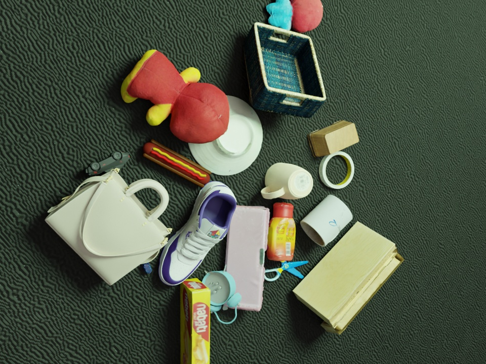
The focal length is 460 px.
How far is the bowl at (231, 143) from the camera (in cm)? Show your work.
Opposite edges: (254, 110), (206, 169)
Actual size ≈ 16.5 cm
Size in the image = √((254 − 206)² + (169 − 110)²) = 76 px
Depth = focal length × actual size ÷ size in the image = 460 × 16.5 ÷ 76 = 99.9 cm
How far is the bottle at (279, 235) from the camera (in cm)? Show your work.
Opposite edges: (284, 202), (279, 261)
Actual size ≈ 13.8 cm
Size in the image = √((284 − 279)² + (261 − 202)²) = 59 px
Depth = focal length × actual size ÷ size in the image = 460 × 13.8 ÷ 59 = 107.6 cm
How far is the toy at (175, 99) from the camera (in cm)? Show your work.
Opposite edges: (125, 77), (227, 127)
Actual size ≈ 22.3 cm
Size in the image = √((227 − 125)² + (127 − 77)²) = 114 px
Depth = focal length × actual size ÷ size in the image = 460 × 22.3 ÷ 114 = 90.0 cm
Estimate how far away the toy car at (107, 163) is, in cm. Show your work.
Opposite edges: (84, 170), (130, 157)
Actual size ≈ 9.2 cm
Size in the image = √((130 − 84)² + (170 − 157)²) = 48 px
Depth = focal length × actual size ÷ size in the image = 460 × 9.2 ÷ 48 = 88.2 cm
